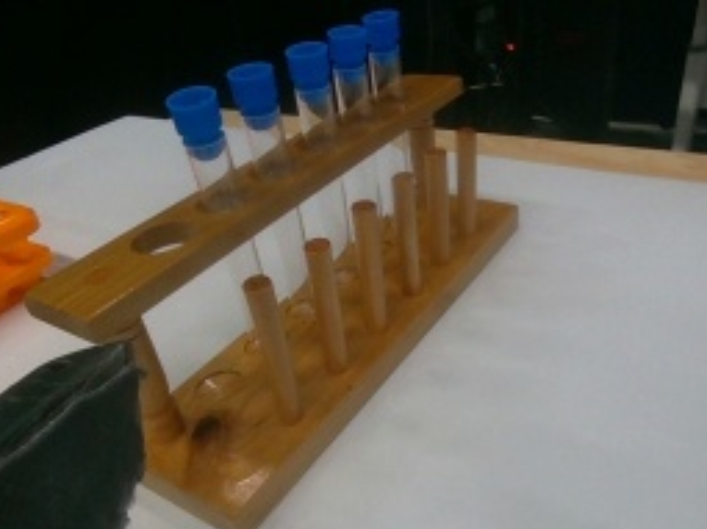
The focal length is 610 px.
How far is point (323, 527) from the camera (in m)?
0.203
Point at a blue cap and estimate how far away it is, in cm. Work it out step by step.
Pixel: (192, 103)
Edge pixels: (188, 86), (203, 146)
Size in the image = √((203 - 188)² + (146 - 86)²) = 62 px
Real size ≈ 2.1 cm
Distance = focal length · real size / size in the image = 610 · 2.1 / 62 = 20.7 cm
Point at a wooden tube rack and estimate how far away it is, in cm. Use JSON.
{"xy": [234, 447], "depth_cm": 21.9}
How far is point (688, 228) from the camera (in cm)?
33.0
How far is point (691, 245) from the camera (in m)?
0.316
